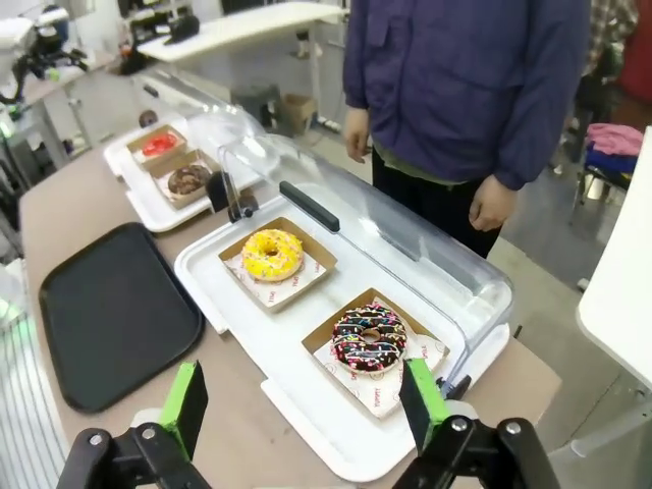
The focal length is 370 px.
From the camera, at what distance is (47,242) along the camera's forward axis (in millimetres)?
668

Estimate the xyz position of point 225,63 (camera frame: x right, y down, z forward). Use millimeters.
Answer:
(-664, -1237, 2148)

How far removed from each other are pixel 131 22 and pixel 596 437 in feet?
11.466

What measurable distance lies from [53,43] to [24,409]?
80.0 centimetres

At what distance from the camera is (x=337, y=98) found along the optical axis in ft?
8.141

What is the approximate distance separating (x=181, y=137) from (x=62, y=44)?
40.4cm

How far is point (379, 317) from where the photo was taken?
1.512 feet

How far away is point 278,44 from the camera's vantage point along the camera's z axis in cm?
257.5

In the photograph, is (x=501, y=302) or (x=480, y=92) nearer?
(x=501, y=302)

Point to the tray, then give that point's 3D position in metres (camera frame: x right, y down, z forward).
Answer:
[113,311], at (-0.353, 0.099, 0.537)

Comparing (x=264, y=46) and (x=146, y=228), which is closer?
(x=146, y=228)

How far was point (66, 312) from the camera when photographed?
53.9 centimetres

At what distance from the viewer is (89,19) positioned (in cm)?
243.1

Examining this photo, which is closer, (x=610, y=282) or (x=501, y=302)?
(x=501, y=302)

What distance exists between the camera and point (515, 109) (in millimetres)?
504

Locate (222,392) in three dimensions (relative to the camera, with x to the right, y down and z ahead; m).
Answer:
(-0.135, 0.183, 0.444)

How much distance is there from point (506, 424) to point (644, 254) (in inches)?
29.18

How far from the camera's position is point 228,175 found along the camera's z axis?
0.568m
